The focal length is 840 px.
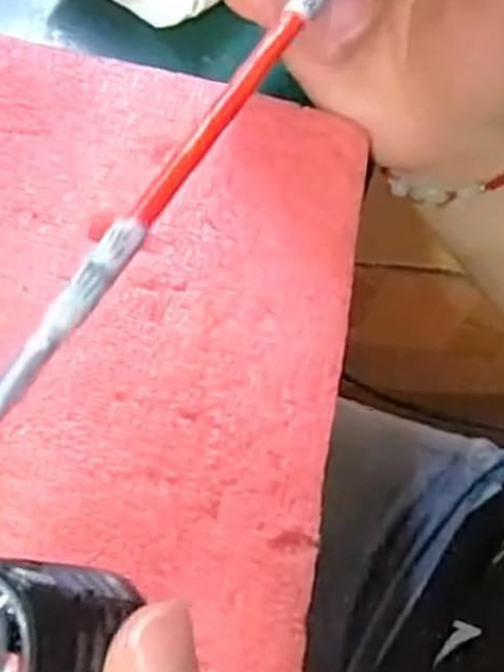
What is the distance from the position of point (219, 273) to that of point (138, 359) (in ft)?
0.107

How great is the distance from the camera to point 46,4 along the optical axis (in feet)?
0.872

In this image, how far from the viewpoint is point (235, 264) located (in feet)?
0.714

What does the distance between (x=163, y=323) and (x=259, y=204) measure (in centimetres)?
4.7

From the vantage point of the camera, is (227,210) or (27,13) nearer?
(227,210)

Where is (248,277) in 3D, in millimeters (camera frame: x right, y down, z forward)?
(-1, -15, 216)

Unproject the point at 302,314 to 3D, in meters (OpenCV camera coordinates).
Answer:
(0.012, -0.005, 0.212)

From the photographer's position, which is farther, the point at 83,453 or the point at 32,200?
the point at 32,200

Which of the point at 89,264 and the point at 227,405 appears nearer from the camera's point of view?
the point at 89,264

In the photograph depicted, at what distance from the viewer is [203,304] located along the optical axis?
21.0cm

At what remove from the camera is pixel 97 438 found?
189 mm

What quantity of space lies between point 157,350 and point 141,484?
0.034m

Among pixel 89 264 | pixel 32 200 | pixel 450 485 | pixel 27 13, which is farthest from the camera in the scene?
pixel 450 485

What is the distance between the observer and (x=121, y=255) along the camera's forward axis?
0.470ft

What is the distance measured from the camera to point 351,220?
9.04 inches

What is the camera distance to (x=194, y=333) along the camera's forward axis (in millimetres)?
205

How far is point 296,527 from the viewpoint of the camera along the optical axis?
18.6 centimetres

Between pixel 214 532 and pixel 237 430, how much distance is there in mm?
25

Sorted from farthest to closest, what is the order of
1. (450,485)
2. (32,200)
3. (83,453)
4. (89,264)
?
(450,485)
(32,200)
(83,453)
(89,264)

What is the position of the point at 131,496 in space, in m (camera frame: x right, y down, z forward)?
(-0.027, 0.035, 0.182)

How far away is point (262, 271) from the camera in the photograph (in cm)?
21.8

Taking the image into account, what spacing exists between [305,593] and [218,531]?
22 mm
